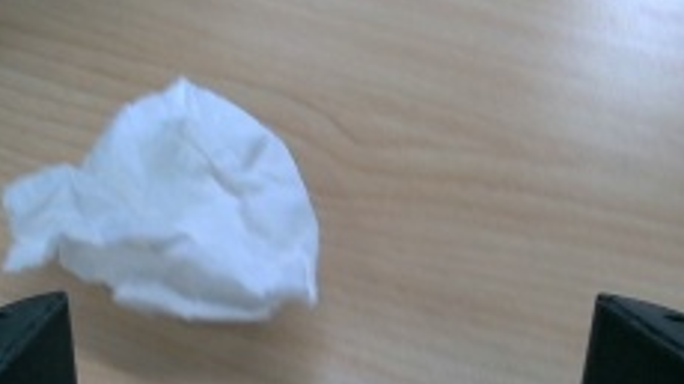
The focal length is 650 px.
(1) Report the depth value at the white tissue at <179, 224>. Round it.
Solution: Approximately 0.15 metres.
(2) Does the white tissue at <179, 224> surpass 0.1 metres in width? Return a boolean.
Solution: False
